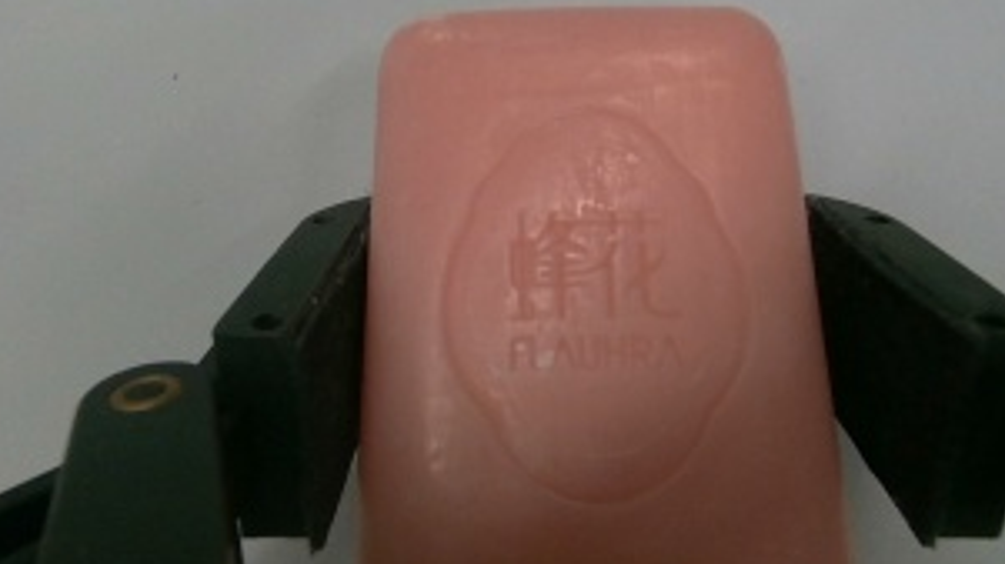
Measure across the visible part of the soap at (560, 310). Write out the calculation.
True size: about 5.0 cm
Endpoints: (369, 314), (816, 305)
Apparent size = sqrt((816 - 369)^2 + (314 - 305)^2) = 447 px
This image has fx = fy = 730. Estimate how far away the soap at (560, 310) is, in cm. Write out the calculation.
Depth = focal length * true size / apparent size = 730 * 5.0 / 447 = 8.2 cm
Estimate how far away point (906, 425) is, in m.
0.074
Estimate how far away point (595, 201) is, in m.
0.081
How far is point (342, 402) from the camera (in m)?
0.079
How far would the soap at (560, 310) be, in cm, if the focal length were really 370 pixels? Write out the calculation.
Depth = focal length * true size / apparent size = 370 * 5.0 / 447 = 4.1 cm
